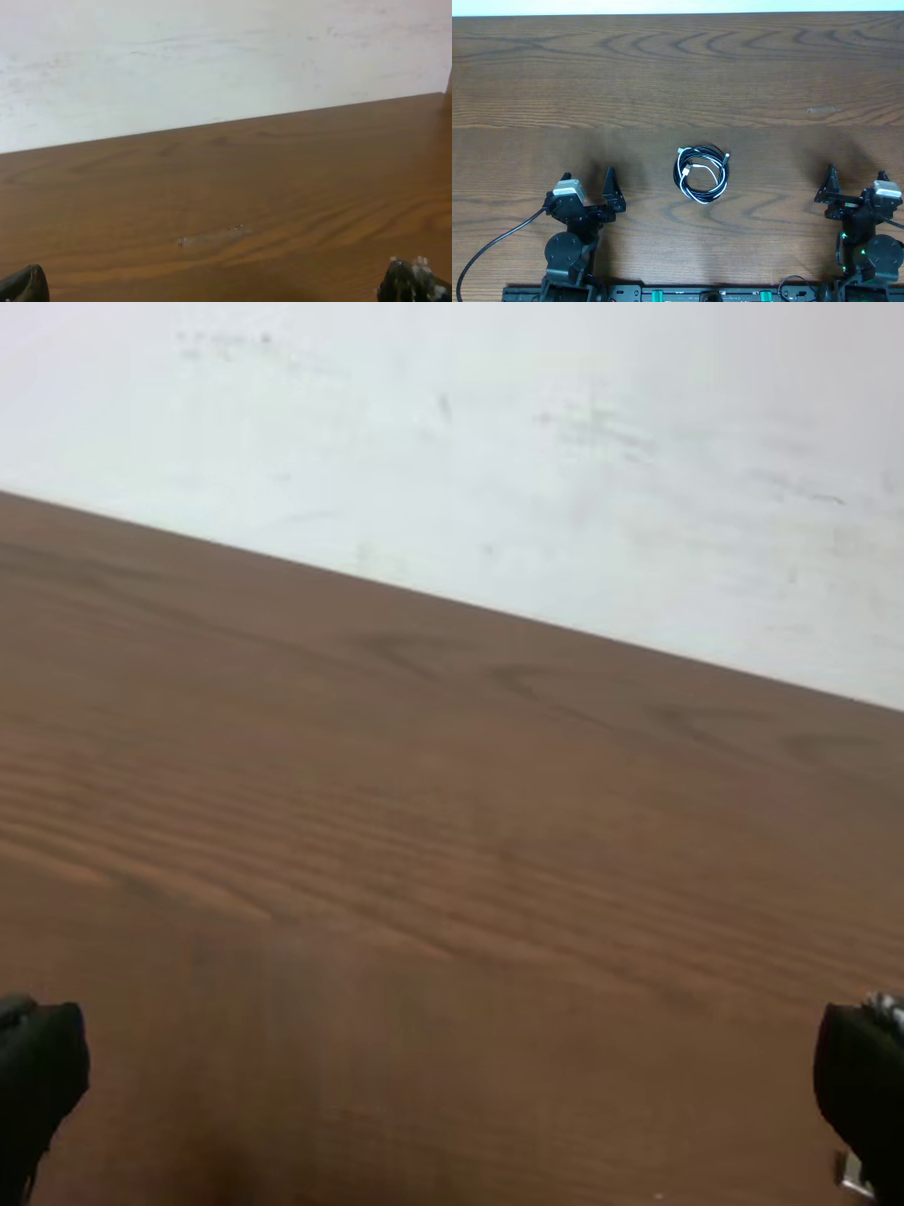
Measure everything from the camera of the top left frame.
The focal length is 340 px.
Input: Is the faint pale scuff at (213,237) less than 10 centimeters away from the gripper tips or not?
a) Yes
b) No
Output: b) No
